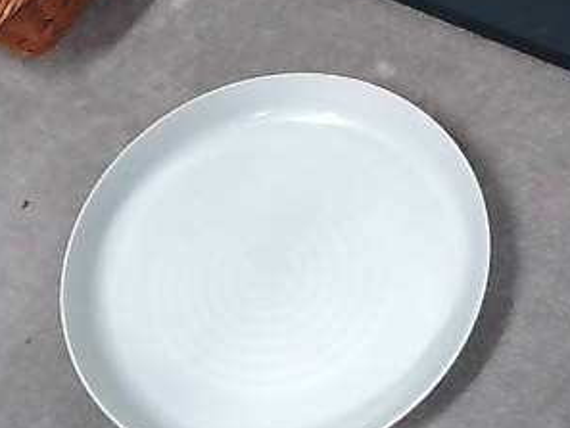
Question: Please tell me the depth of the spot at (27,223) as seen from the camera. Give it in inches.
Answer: 17.0 in

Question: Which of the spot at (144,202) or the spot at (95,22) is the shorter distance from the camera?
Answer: The spot at (144,202)

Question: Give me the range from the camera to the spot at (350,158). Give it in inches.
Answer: 15.7 in

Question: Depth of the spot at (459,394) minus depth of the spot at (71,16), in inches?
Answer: -5.6 in

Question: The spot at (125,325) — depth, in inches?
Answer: 15.1 in

